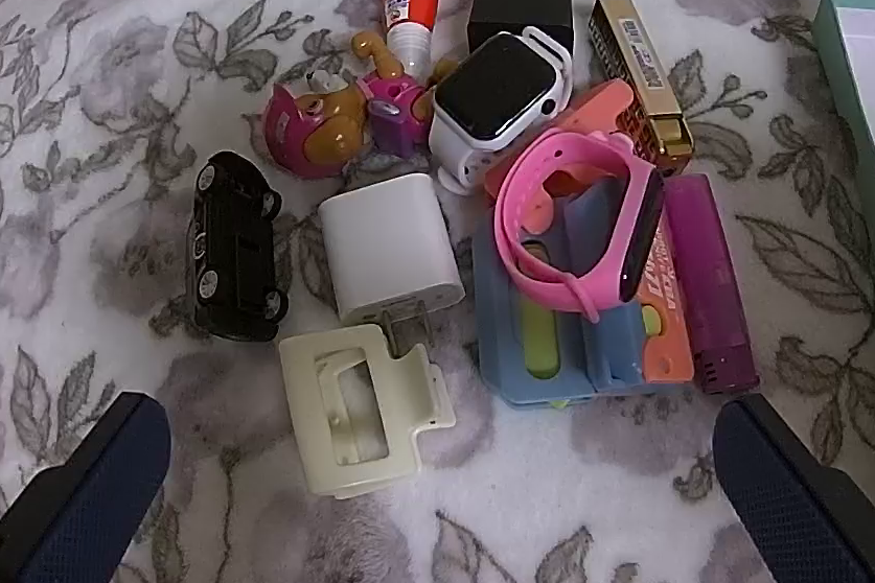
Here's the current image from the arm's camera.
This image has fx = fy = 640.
### If you convert top-origin pixel y to y-up coordinates using y' = height - y, which has the smaller y', the black toy car or the smartwatch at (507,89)?
Options: the smartwatch | the black toy car
the black toy car

### Is it untrue that the black toy car is not left of the smartwatch?
Options: no | yes
yes

### When the smartwatch is pulled away from the black toy car, which side of the smartwatch goes last, left or right?
Options: right | left
left

### Printing this photo line by line beginning at the top, would the smartwatch start printing later than the black toy car?
Options: no | yes
no

